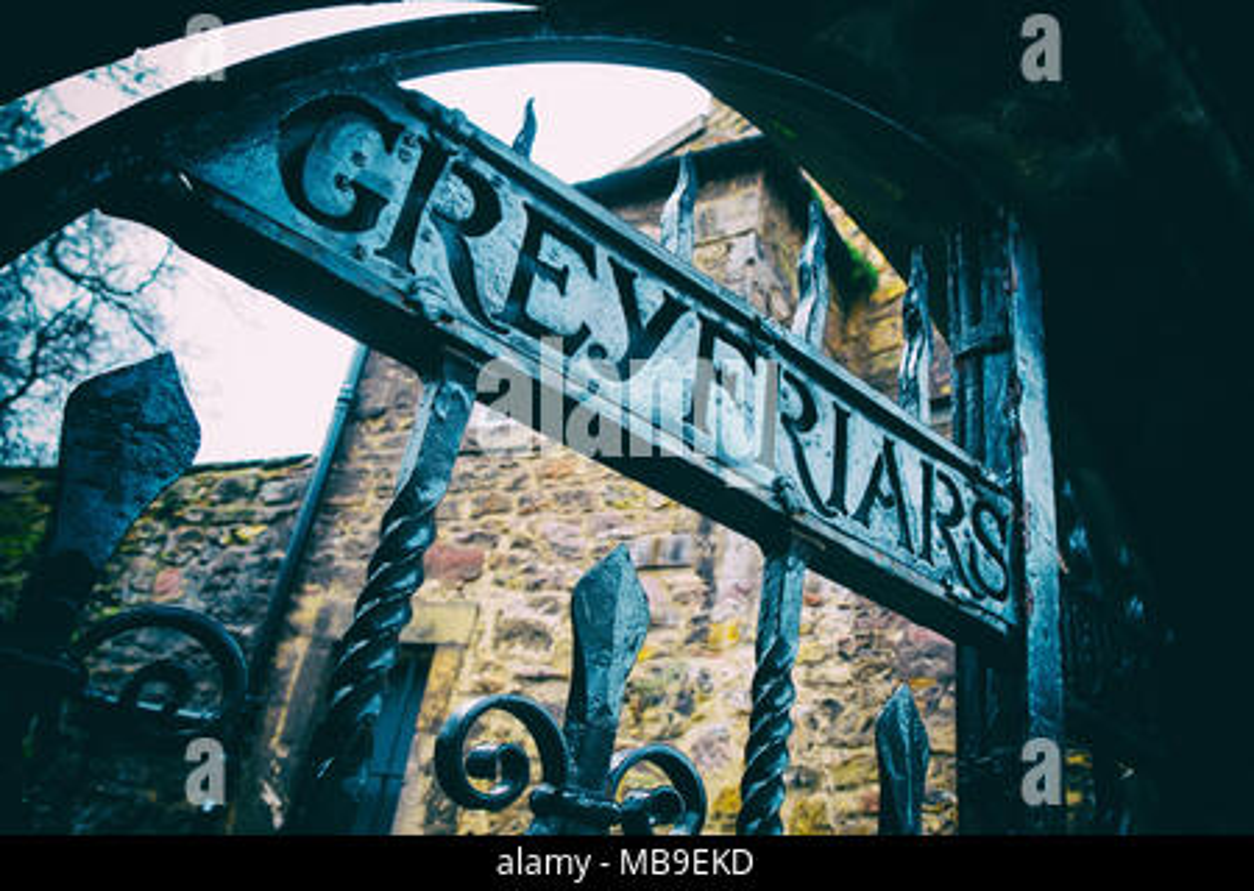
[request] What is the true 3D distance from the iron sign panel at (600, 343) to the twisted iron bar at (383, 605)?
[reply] 12.5 inches
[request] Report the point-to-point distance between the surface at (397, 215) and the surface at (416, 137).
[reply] 3.3 inches
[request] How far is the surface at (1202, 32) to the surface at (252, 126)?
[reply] 43.8 inches
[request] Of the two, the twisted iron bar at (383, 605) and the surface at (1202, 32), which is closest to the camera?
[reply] the twisted iron bar at (383, 605)
